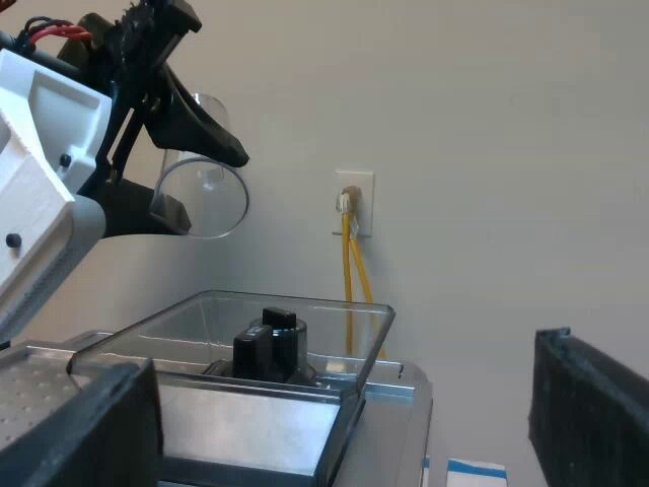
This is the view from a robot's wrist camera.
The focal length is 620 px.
Which lies at the greater depth: the silver metal espresso machine at 390,406 or point 298,116?
=> point 298,116
Tell me if point 418,211 is beyond 57 cm from the camera.
=> yep
how far away is point 222,404 from the silver metal espresso machine at 390,406
A rough figure will do.
=> around 16 cm
Tell me the depth offset from point 185,427 to point 357,325. A rough figure will do.
=> around 13 cm
What is the distance between the camera and point 246,35? A rough figure will do.
=> around 114 cm
Is point 199,357 at less than 20 cm from the camera?
=> nope
Depth to point 222,404, please. A rough figure will do.
=> around 27 cm
How far apart, point to point, are point 185,427 and point 199,357? A rough figure will do.
=> around 10 cm
